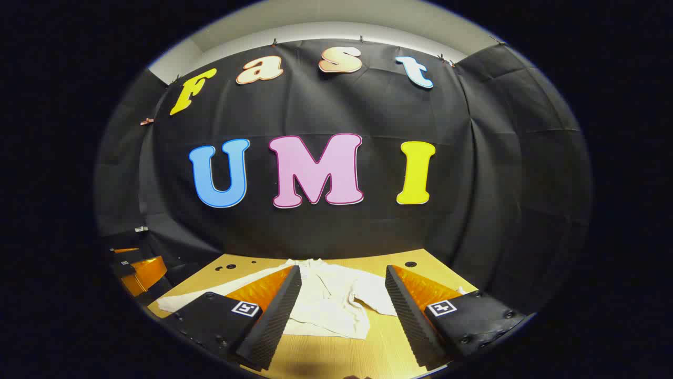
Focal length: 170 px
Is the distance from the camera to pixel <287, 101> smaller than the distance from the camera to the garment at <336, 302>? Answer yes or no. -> no
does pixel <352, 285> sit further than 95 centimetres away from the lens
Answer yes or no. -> no
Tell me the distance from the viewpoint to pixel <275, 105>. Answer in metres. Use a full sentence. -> Relative to the camera, pixel <275, 105> sits at a depth of 0.589 metres.
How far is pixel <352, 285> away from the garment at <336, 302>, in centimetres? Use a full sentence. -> The estimated distance from the garment at <336, 302> to pixel <352, 285> is 12.4 centimetres.
